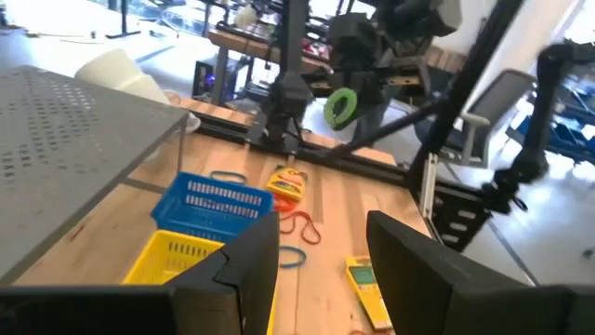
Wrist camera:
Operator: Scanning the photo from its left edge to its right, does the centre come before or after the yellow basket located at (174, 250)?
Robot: After
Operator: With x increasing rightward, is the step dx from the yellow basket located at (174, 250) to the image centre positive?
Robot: Yes
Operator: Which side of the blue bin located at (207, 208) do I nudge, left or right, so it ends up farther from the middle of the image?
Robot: Right
